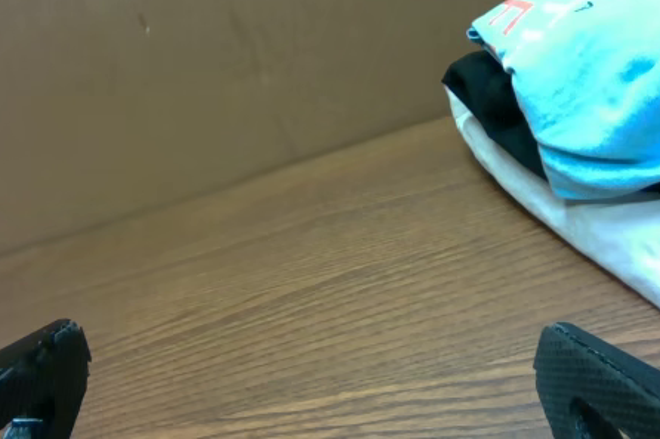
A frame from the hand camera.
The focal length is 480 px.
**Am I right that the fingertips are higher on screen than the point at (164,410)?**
Yes

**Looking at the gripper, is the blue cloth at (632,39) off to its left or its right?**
Right

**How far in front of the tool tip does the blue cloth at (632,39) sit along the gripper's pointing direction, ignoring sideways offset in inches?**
Approx. 7.8 inches

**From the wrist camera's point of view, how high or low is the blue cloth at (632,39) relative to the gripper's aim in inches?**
Up by 1.1 inches

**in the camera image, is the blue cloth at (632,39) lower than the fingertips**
No

